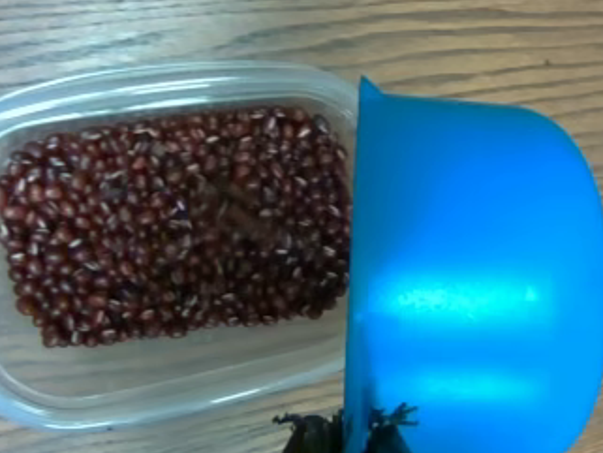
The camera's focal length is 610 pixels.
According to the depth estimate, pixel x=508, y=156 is 0.112m from the camera.
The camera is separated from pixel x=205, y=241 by 0.251m.
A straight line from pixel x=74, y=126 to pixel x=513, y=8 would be 0.214m long.
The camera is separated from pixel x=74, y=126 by 0.230m.
